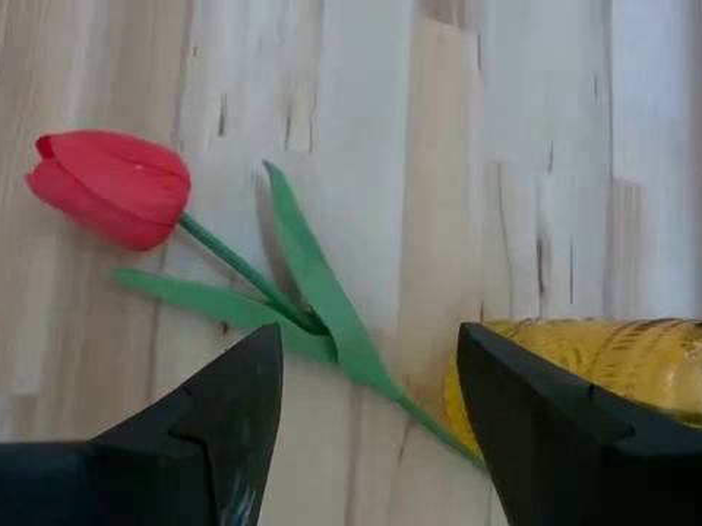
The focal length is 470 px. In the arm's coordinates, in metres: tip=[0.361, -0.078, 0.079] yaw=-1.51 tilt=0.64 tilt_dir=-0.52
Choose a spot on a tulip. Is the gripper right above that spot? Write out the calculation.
Tulip: at (113, 186)
Spot straight below the gripper: (275, 343)
Gap right in the image ≈ -0.059 m
Gap up in the image ≈ 0.046 m
Image right, in the arm's axes = (cos(yaw), sin(yaw)) = (cos(-1.51), sin(-1.51)) = (0.061, -0.998)
Image up, in the arm's axes = (-sin(yaw), cos(yaw)) = (0.998, 0.061)
Move = gap right × image right + gap up × image up = -0.059 × (0.061, -0.998) + 0.046 × (0.998, 0.061) = (0.042, 0.062) m
Goal = tip + move = (0.361, -0.078) + (0.042, 0.062) = (0.403, -0.016) m
Distance to move = √(0.042² + 0.062²) = 0.075 m
Lined up (within 0.02 m)? 0.075 ≥ 0.02, so no
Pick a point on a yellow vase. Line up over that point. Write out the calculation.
Yellow vase: at (626, 373)
Spot straight below the gripper: (275, 343)
Gap right in the image ≈ 0.087 m
Gap up in the image ≈ -0.008 m
Image right, in the arm's axes = (cos(yaw), sin(yaw)) = (cos(-1.51), sin(-1.51)) = (0.061, -0.998)
Image up, in the arm's axes = (-sin(yaw), cos(yaw)) = (0.998, 0.061)
Move = gap right × image right + gap up × image up = 0.087 × (0.061, -0.998) + (-0.008) × (0.998, 0.061) = (-0.003, -0.087) m
Goal = tip + move = (0.361, -0.078) + (-0.003, -0.087) = (0.358, -0.165) m
Distance to move = √((-0.003)² + (-0.087)²) = 0.087 m
Lined up before moving (within 0.02 m)? 0.087 ≥ 0.02, so no
